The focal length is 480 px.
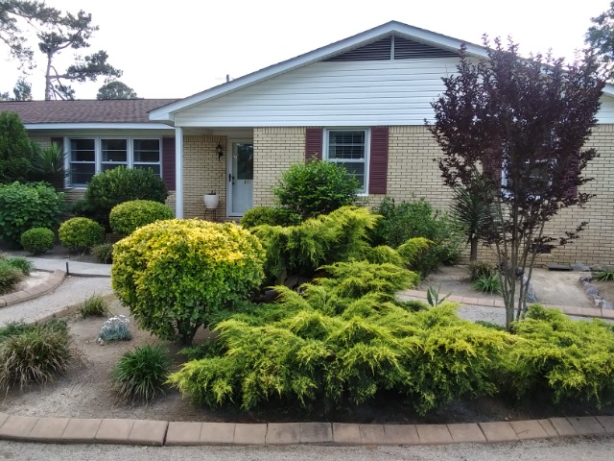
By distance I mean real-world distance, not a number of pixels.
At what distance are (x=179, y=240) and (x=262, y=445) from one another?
1.80 m

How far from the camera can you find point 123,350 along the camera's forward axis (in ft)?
15.2

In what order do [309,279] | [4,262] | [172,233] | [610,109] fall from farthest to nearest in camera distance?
[610,109], [4,262], [309,279], [172,233]

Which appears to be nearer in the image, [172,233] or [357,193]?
[172,233]

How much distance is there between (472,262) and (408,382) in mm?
5629

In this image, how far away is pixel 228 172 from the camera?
13.7 m

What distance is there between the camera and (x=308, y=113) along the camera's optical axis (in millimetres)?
11078

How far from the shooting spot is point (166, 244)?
4.06 metres

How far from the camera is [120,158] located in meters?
14.3

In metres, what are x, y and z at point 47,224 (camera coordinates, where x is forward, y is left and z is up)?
(11.48, 6.25, 0.15)

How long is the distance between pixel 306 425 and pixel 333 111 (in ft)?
28.7

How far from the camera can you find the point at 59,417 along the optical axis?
3436 millimetres

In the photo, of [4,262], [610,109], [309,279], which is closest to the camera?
[309,279]

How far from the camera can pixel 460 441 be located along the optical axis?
3.16 m

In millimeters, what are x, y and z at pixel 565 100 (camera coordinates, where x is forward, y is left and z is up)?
(4078, -2211, 1112)

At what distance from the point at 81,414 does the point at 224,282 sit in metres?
1.47

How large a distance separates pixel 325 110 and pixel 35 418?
8978 mm

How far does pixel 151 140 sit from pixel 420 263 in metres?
9.49

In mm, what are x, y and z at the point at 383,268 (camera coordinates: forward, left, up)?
(4926, -788, -391)

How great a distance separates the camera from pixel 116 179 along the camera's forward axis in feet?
38.4

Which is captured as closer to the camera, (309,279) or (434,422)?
(434,422)

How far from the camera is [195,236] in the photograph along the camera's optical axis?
13.5ft

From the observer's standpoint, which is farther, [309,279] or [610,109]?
[610,109]
